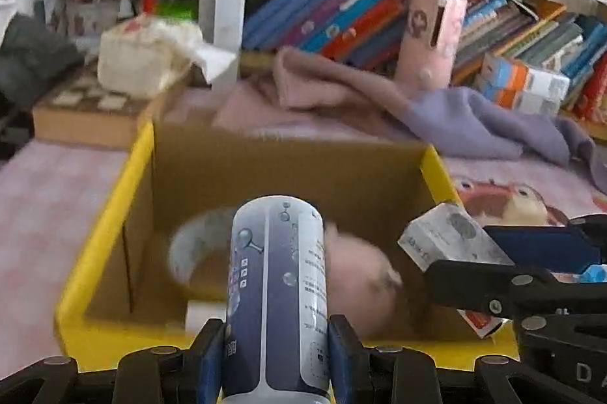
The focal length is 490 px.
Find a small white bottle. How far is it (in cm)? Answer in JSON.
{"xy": [277, 359], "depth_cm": 12.3}
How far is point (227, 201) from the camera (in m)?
0.411
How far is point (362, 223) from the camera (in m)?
0.425
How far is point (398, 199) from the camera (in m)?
0.409
